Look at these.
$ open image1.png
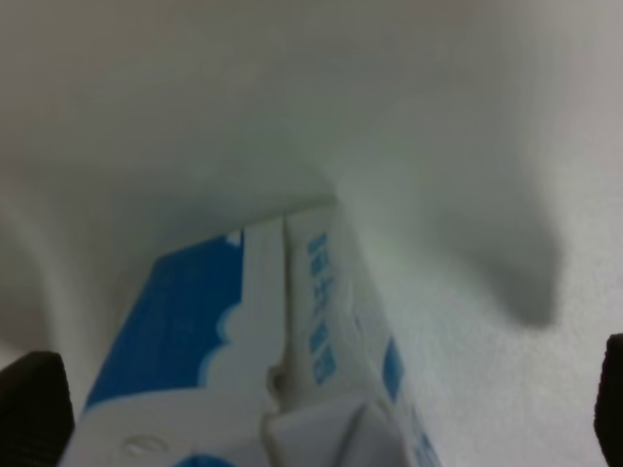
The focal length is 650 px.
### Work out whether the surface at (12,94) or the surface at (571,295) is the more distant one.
surface at (571,295)

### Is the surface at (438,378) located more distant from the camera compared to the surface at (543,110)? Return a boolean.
true

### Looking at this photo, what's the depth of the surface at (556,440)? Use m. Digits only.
0.15

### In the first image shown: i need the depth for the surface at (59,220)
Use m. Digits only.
0.12

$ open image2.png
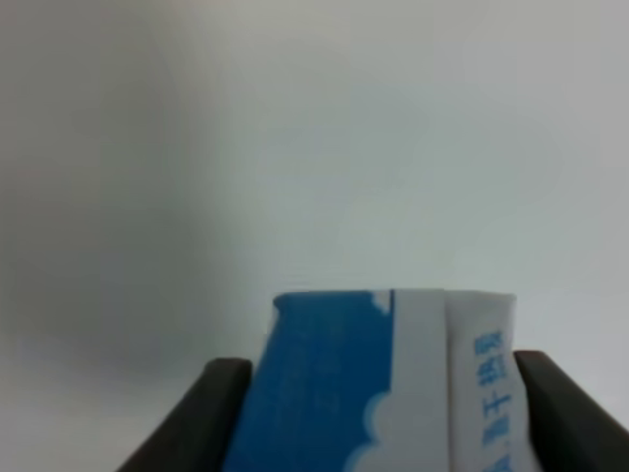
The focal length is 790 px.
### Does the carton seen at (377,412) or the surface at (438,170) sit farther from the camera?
surface at (438,170)

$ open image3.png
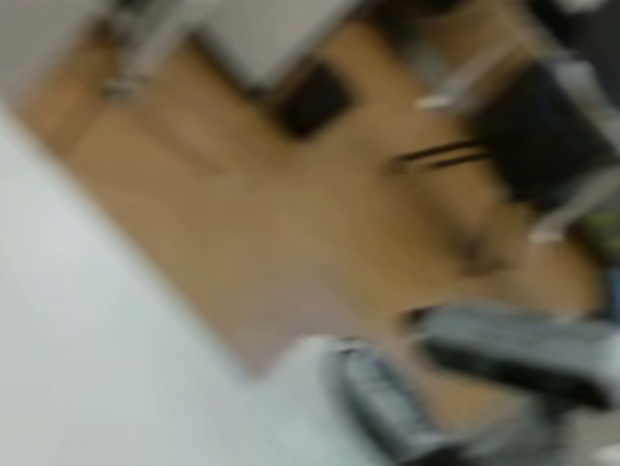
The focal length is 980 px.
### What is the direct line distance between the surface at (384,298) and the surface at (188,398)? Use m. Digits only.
2.19

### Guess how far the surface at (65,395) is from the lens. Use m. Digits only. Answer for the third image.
0.67

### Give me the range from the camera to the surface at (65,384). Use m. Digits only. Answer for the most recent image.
0.67

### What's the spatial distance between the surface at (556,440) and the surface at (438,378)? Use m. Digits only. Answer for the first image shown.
0.03

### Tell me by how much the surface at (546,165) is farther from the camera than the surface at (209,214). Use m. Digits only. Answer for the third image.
1.05

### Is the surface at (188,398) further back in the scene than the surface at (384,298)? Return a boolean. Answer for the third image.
false

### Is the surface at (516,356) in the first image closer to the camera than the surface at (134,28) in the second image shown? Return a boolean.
true

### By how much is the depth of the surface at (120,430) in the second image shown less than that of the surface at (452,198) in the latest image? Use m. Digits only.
3.77

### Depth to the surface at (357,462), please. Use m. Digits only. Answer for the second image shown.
0.09

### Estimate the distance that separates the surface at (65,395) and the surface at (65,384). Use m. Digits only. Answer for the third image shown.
0.01

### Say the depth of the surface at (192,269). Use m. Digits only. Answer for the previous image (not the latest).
0.22

